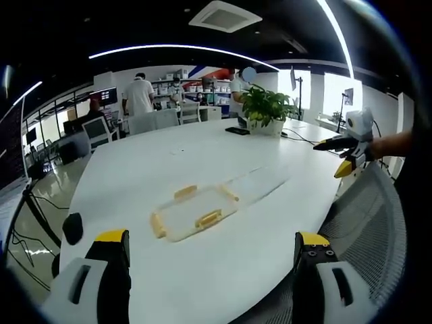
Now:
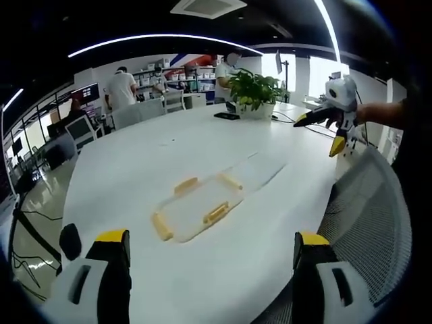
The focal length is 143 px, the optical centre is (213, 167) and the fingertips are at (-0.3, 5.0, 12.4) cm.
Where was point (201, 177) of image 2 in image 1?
[201, 185]
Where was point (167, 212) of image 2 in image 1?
[165, 215]
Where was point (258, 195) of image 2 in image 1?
[253, 207]
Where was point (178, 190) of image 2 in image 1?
[178, 195]
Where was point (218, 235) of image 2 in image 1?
[210, 239]
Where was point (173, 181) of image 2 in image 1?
[174, 187]
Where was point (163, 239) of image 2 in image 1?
[157, 237]
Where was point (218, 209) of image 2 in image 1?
[210, 215]
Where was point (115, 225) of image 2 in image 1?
[115, 221]
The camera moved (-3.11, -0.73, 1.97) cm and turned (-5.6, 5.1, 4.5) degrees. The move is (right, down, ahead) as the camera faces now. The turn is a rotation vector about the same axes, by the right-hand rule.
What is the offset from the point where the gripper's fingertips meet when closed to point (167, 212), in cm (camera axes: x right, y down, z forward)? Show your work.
Same point in image 1: (165, 215)
Lens distortion: small
Corrected for the turn = (165, 215) rotated by (5.6, -5.1, -4.5) degrees = (155, 205)
Parallax in x = 155 − 167 = -12 px
Pixels from centre = 155 − 213 = -58 px
Depth = (focal length × move right − pixels from centre × move ahead) ÷ parallax = (143 × (-3.11) − (-58) × 1.97) ÷ (-12) = (-444.73 − (-114.26)) ÷ (-12) = -330.47 ÷ (-12) = 27.5 cm
Right of the camera ≈ -9.6 cm
Down from the camera ≈ 9.4 cm
From the fingertips = (right, down, depth) − fingertips = (-9.6, 9.4, 27.5) − (-0.3, 5.0, 12.4) = (-9.3, 4.4, 15.1) cm
Is that point where the fingertips would close? no
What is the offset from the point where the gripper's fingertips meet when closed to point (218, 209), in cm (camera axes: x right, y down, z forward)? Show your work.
Same point in image 1: (210, 215)
Lens distortion: small
Corrected for the turn = (210, 215) rotated by (5.6, -5.1, -4.5) degrees = (201, 201)
Parallax in x = 201 − 218 = -17 px
Pixels from centre = 201 − 213 = -12 px
Depth = (focal length × move right − pixels from centre × move ahead) ÷ parallax = (143 × (-3.11) − (-12) × 1.97) ÷ (-17) = (-444.73 − (-23.64)) ÷ (-17) = -421.09 ÷ (-17) = 24.8 cm
Right of the camera ≈ 0.8 cm
Down from the camera ≈ 7.6 cm
From the fingertips = (right, down, depth) − fingertips = (0.8, 7.6, 24.8) − (-0.3, 5.0, 12.4) = (1.1, 2.6, 12.4) cm
Is that point where the fingertips would close? no
